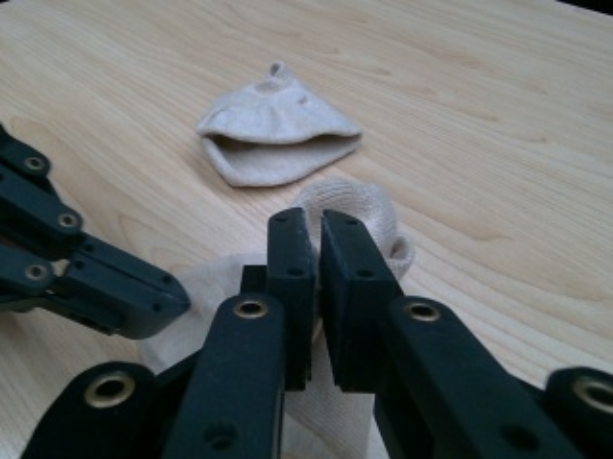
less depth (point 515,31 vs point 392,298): Point 392,298
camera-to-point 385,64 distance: 327 mm
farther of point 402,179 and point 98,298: Point 402,179
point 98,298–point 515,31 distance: 401 mm
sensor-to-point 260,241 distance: 206 mm
